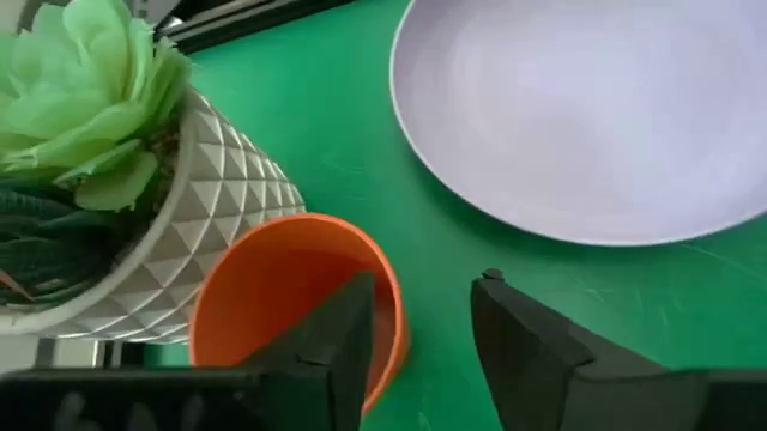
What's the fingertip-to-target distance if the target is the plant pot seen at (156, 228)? 10.1 centimeters.
